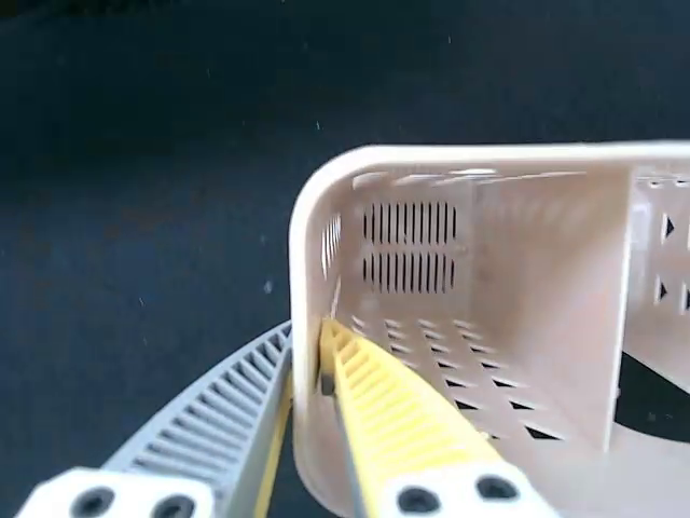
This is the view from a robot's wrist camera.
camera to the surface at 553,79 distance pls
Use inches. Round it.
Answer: 11 inches.
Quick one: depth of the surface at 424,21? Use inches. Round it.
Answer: 11 inches.
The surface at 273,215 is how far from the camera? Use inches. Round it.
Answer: 10 inches.
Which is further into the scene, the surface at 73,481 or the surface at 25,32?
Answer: The surface at 25,32.
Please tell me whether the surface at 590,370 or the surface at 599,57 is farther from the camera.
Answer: The surface at 599,57.
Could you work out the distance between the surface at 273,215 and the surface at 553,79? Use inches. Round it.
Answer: 7 inches.
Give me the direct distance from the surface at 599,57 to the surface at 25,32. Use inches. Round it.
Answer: 13 inches.
